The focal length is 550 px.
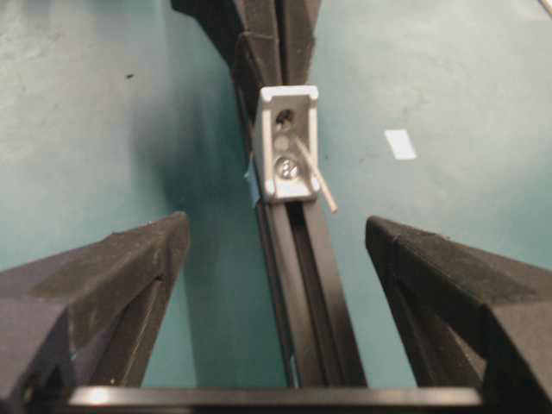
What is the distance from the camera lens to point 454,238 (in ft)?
0.769

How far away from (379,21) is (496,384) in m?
0.269

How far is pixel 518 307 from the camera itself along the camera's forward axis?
90 mm

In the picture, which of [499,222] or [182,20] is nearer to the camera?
[499,222]

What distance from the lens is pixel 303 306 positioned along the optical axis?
16.6 cm

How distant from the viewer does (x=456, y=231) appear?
236 millimetres

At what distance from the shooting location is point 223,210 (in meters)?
0.228

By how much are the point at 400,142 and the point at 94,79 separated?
5.91 inches

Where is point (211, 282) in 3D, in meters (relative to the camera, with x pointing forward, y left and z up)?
(0.208, 0.021, -0.030)

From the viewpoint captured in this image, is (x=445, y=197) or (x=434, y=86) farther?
(x=434, y=86)

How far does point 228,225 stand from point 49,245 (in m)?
0.069

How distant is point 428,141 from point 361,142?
0.034 metres

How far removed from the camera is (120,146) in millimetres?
241

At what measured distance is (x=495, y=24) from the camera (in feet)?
1.089

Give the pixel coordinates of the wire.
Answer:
[318,176]

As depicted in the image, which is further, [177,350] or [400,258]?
[177,350]

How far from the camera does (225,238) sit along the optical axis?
22.0 centimetres

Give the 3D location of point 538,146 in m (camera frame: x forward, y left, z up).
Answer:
(0.274, -0.137, 0.028)
